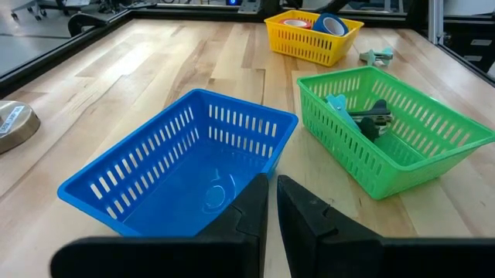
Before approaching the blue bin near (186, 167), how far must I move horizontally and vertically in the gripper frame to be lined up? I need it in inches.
3.0 inches left; 2.2 inches down
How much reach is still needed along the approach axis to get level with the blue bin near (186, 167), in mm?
136 millimetres
